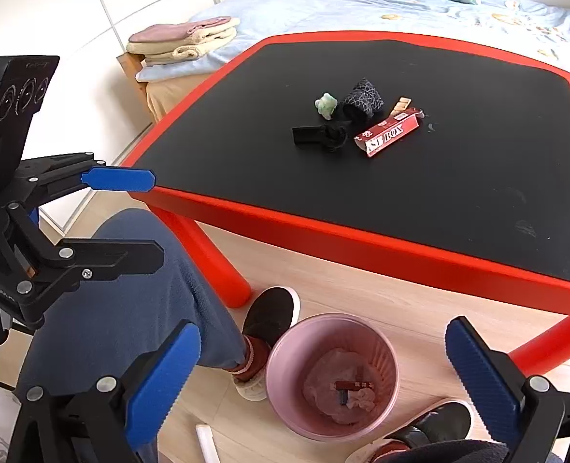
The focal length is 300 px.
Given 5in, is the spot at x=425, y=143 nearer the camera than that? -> No.
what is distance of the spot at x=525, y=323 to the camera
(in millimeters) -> 504mm.
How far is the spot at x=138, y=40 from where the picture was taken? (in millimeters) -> 837mm.
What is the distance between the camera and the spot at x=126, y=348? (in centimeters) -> 22.7cm.
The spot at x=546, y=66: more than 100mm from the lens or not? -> Yes.
